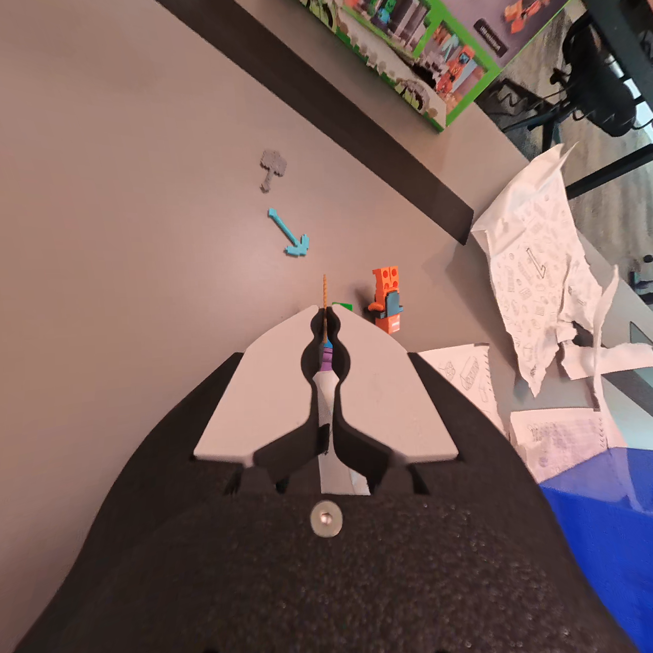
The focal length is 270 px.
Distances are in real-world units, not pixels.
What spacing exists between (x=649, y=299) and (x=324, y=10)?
3.03 metres

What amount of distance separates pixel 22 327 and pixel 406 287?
0.22m

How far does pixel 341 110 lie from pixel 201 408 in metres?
0.25

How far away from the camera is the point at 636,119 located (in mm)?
1393

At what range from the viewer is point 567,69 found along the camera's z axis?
2.35 m

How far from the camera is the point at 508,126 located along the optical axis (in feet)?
5.45

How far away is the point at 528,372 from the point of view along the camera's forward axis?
0.26 metres

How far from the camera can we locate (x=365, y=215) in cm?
21.0

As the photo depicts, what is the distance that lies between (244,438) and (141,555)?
27mm

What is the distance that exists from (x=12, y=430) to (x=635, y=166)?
2338mm

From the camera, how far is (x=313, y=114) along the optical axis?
205mm

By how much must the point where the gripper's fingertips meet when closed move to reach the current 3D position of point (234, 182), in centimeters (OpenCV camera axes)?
(-5.7, -8.0, 2.4)

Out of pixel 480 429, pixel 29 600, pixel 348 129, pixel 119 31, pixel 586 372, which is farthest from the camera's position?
pixel 586 372

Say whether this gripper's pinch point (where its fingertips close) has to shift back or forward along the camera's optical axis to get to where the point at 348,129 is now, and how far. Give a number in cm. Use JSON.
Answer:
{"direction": "forward", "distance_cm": 7.4}

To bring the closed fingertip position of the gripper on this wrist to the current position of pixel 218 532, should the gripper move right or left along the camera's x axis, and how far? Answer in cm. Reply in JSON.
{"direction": "left", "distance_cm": 1.9}

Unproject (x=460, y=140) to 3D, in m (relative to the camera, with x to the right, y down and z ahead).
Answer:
(0.140, -0.193, 0.285)

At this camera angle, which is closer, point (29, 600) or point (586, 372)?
point (29, 600)

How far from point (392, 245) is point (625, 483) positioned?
281mm

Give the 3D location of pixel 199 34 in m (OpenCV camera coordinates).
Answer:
(-0.081, -0.187, 0.175)

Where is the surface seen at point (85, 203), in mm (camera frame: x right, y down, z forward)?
(-117, -60, 133)

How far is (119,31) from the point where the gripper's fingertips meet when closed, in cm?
19.6

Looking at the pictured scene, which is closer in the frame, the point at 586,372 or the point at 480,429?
the point at 480,429

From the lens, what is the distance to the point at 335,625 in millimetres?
38

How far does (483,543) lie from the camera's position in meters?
0.05

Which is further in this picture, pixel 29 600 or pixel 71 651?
pixel 29 600

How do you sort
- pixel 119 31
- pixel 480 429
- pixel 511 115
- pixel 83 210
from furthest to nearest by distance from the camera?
pixel 511 115
pixel 119 31
pixel 83 210
pixel 480 429

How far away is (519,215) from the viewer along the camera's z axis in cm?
30.4
